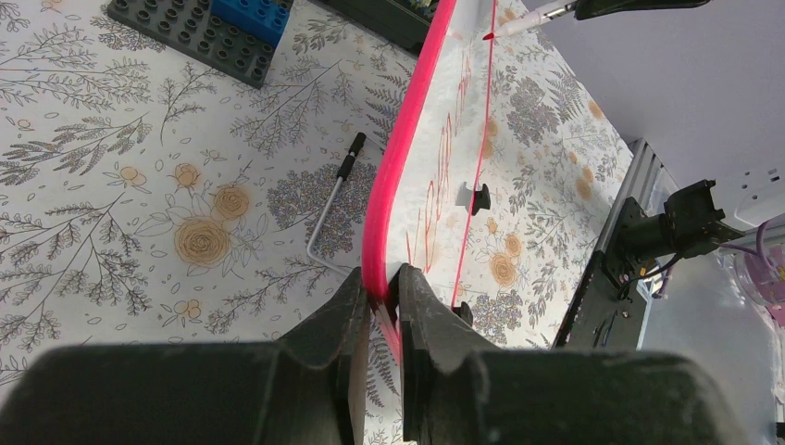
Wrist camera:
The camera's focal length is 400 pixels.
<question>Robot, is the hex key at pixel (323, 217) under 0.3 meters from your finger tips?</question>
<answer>yes</answer>
